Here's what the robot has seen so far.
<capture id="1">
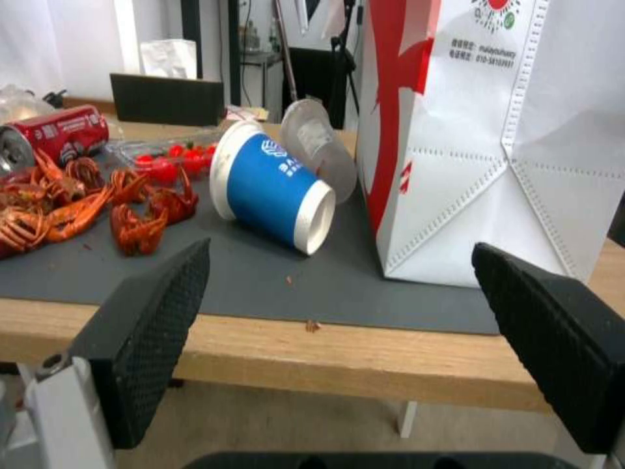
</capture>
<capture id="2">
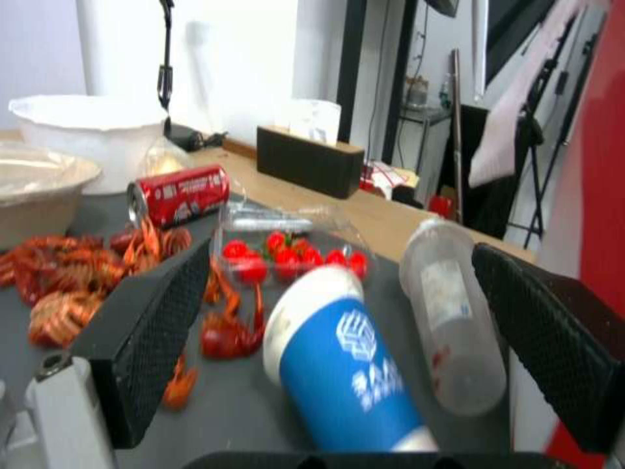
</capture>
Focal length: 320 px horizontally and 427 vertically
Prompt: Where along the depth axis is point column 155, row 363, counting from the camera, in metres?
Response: Looks like 0.082 meters.

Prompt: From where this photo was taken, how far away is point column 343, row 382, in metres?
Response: The depth is 0.196 meters.

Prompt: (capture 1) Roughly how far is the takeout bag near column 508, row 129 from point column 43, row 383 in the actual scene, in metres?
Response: About 0.310 meters.

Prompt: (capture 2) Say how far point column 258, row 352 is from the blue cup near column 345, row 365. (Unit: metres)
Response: ~0.123 meters

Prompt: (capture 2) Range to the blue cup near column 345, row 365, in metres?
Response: Somewhere near 0.201 meters.

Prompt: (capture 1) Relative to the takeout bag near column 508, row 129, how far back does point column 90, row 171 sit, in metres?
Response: 0.140 meters more distance.

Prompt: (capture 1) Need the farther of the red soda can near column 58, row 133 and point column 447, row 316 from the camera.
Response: I think the red soda can near column 58, row 133.

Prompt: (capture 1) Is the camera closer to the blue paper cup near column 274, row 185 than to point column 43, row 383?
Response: no

